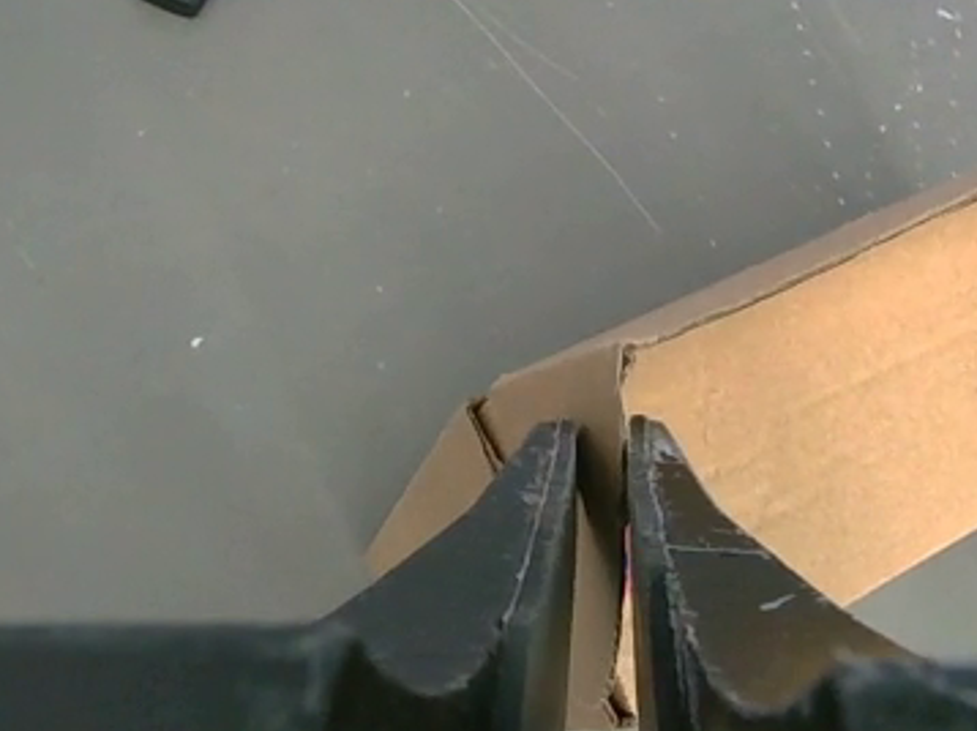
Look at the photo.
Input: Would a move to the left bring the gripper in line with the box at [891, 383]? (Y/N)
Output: N
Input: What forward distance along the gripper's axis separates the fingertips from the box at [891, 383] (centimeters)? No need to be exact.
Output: Roughly 4 centimeters.
